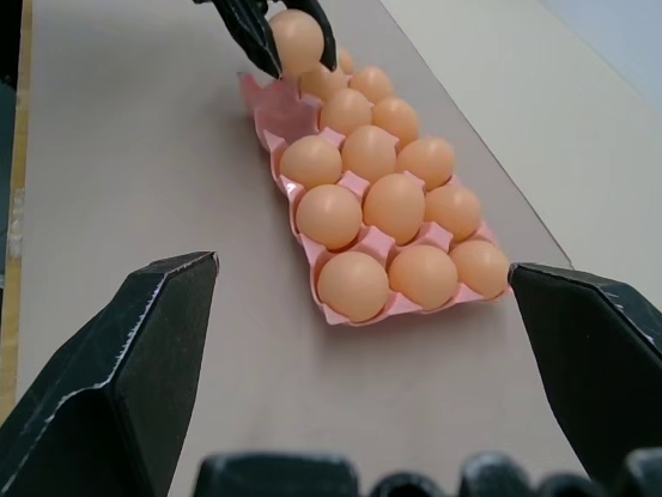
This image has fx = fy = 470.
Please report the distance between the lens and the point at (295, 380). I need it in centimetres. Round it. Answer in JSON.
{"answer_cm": 24}

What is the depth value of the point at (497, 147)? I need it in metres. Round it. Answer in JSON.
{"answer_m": 0.45}

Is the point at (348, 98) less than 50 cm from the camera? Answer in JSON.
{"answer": true}

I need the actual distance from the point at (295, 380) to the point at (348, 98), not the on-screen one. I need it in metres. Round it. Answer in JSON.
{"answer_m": 0.21}

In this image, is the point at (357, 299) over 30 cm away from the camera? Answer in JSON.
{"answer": false}

